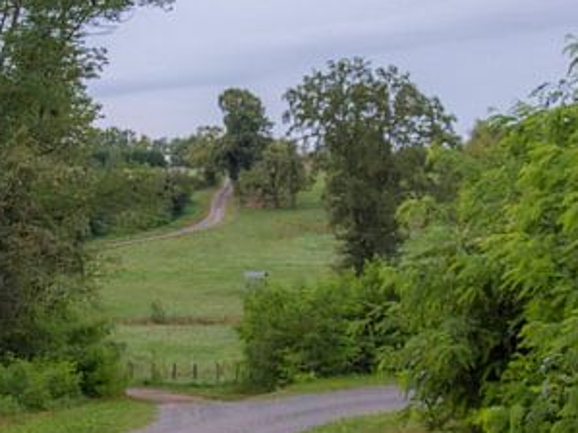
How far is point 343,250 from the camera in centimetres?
4408

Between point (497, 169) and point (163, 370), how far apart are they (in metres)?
25.6

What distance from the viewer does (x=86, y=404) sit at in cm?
2762

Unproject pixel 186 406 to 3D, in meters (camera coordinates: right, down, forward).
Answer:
(-2.80, 5.18, 28.21)

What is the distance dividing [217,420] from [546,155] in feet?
43.4

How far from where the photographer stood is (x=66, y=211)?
28.6m

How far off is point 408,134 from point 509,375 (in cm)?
3340

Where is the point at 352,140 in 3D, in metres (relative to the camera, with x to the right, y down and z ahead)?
(2.66, -3.23, 44.23)

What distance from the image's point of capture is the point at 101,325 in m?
31.8

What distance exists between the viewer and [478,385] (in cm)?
1424

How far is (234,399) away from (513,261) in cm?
2187

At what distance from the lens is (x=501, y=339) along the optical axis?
13.4m

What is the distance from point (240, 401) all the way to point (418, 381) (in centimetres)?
1699

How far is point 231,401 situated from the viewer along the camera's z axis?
3125 cm

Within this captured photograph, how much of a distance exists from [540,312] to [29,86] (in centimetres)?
1976

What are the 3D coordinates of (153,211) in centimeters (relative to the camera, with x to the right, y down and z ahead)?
(-423, -15, 3221)

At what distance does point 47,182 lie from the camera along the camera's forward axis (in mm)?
27182

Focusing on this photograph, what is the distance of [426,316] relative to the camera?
46.4 ft
